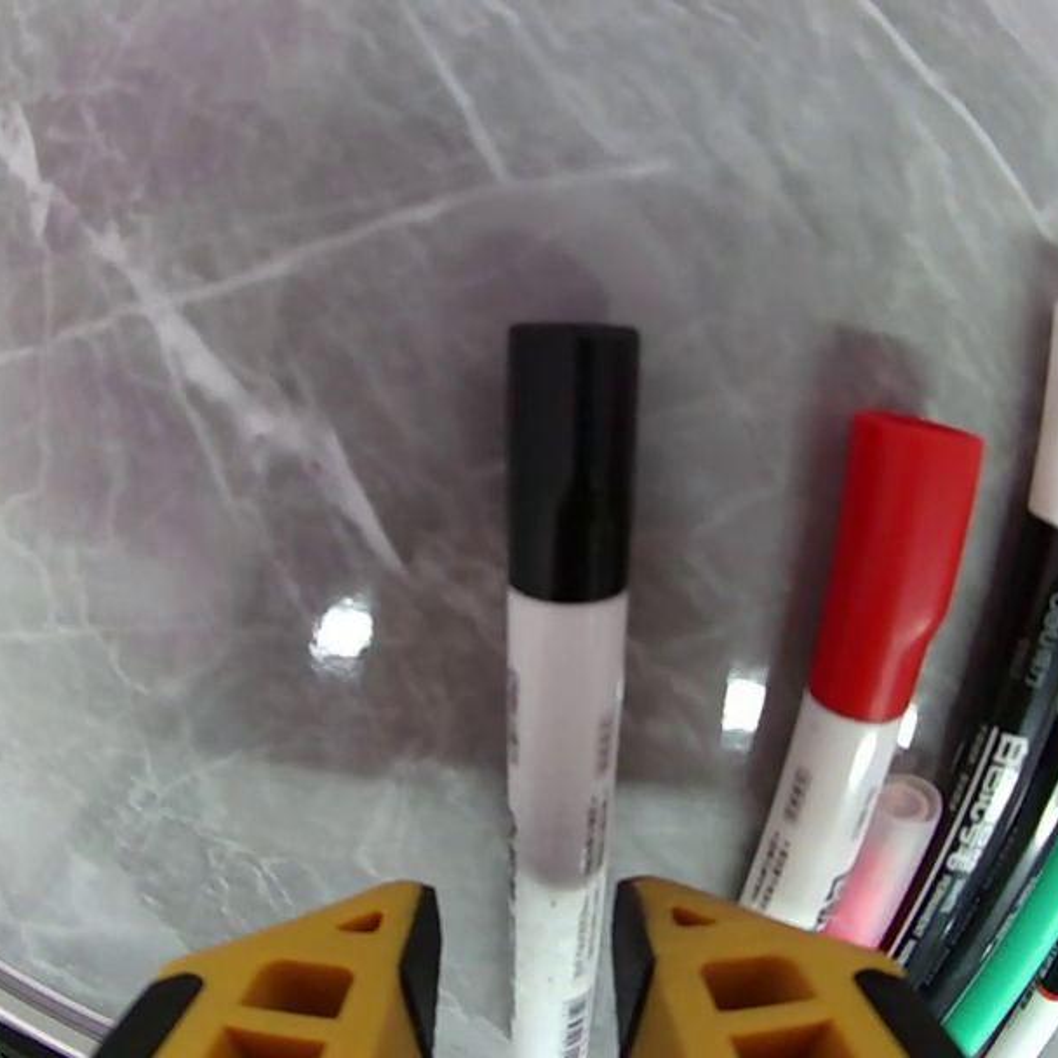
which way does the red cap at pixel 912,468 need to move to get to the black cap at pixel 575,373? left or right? Left
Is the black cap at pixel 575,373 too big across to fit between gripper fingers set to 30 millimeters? Nope
